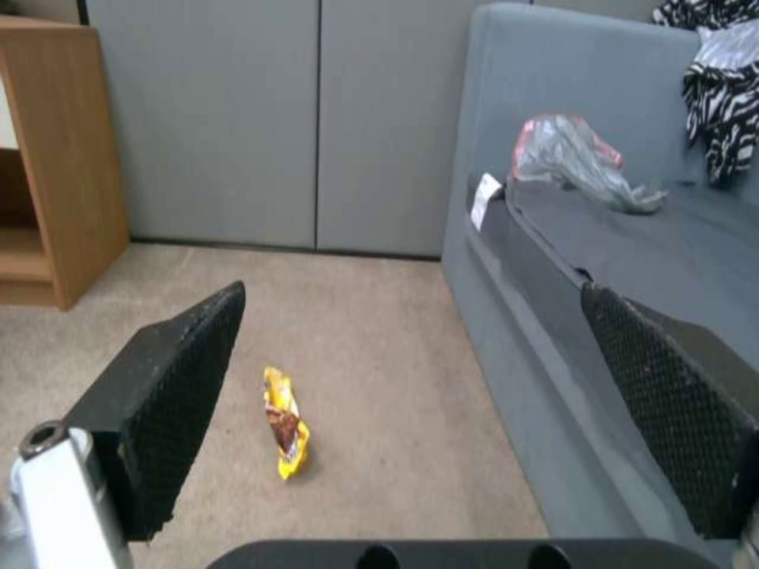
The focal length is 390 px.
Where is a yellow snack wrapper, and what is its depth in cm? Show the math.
Position in the image: (291, 431)
Endpoints: (270, 424), (300, 418)
Span in pixels = √((300 - 270)² + (424 - 418)²) = 31 px
Real span ≈ 5.1 cm
Depth = focal length · real span / span in pixels = 390 · 5.1 / 31 = 64.2 cm
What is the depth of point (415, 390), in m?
0.790
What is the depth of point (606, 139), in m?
0.984
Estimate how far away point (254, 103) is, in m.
1.059
